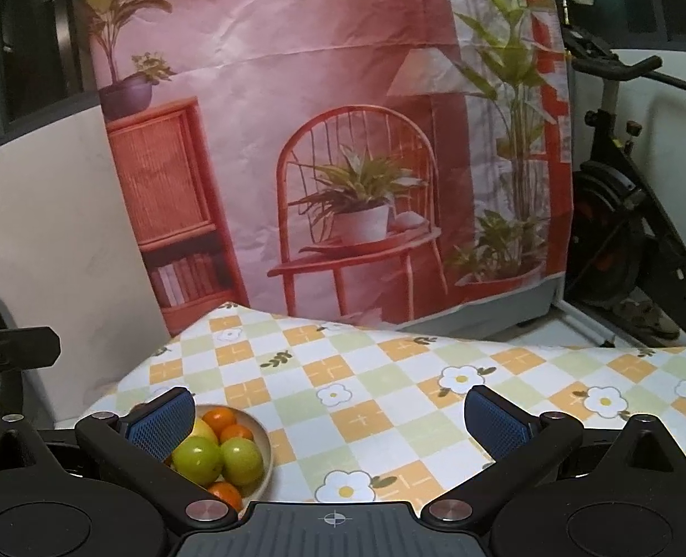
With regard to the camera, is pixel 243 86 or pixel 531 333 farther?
pixel 531 333

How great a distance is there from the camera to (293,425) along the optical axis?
44.2cm

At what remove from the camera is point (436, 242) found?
1077 millimetres

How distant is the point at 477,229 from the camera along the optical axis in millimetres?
1105

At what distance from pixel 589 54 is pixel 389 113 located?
68.9cm

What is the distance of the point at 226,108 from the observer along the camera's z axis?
80.1cm

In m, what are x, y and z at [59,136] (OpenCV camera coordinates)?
(-0.807, -0.418, 0.930)

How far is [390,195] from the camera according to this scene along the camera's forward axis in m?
0.990

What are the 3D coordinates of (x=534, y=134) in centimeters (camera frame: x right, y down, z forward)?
(55.2, -41.6, 104.8)

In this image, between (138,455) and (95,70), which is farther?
(95,70)

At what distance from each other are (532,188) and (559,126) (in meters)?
0.219

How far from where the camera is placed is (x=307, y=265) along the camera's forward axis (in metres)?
0.989

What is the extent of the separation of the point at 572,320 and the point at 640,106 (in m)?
0.824

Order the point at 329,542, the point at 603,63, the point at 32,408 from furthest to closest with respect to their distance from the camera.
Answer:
the point at 32,408 → the point at 603,63 → the point at 329,542

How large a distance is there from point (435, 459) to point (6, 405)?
3.905 feet

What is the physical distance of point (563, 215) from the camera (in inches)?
45.99

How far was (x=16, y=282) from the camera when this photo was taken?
100.3 cm

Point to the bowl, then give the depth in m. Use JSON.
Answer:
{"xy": [265, 445], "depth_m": 0.388}
